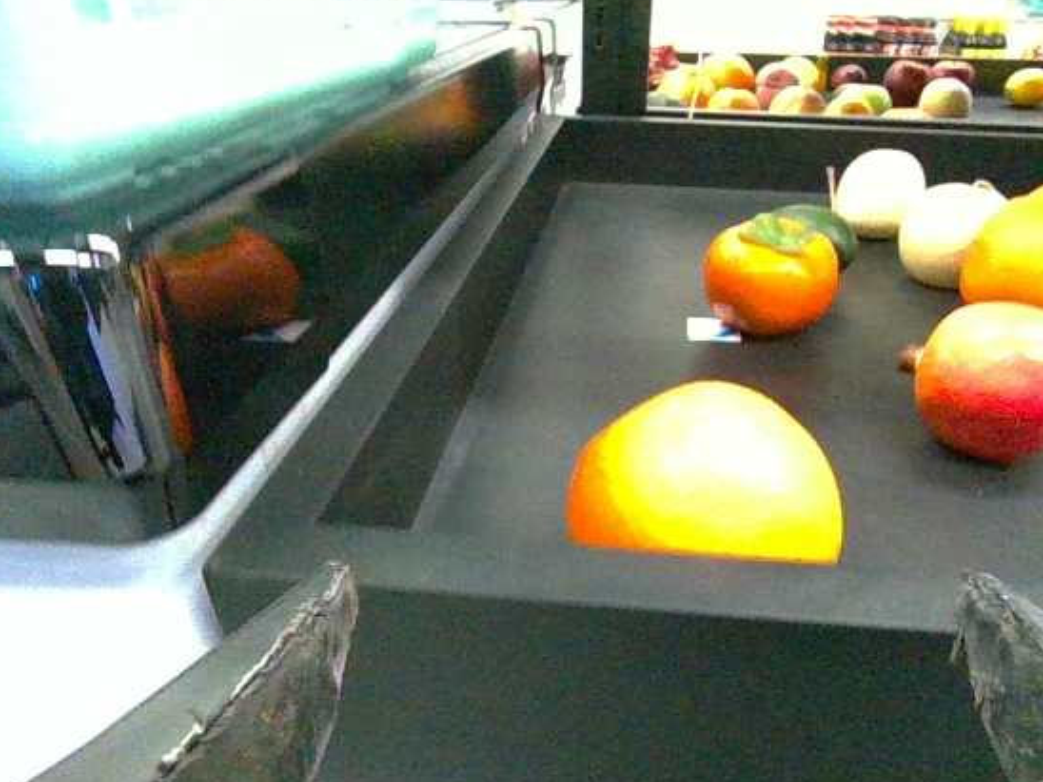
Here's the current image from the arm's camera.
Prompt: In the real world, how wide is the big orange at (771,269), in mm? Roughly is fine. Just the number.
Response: 85

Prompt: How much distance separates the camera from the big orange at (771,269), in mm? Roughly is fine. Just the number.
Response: 474

